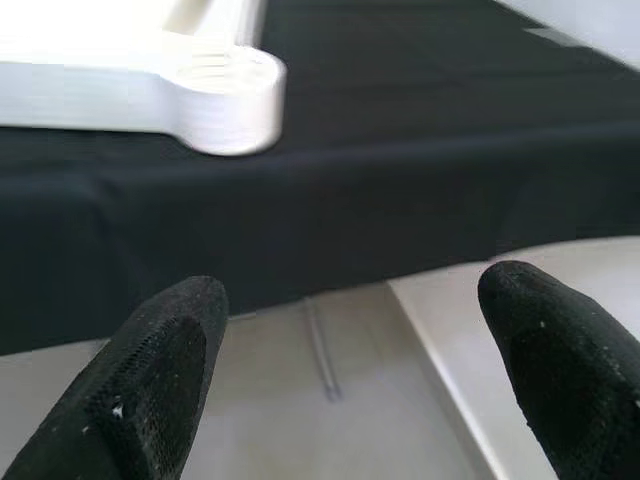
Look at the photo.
the thin metal leg at pixel x=320, y=349 distance from lens	109 centimeters
point x=478, y=82 distance from lens	37 centimeters
point x=467, y=423 distance from lens	97 centimeters
point x=483, y=235 distance from lens	34 centimeters
point x=455, y=437 distance from lens	93 centimeters
point x=611, y=57 distance from lens	44 centimeters
viewer distance to point x=260, y=161	23 centimeters
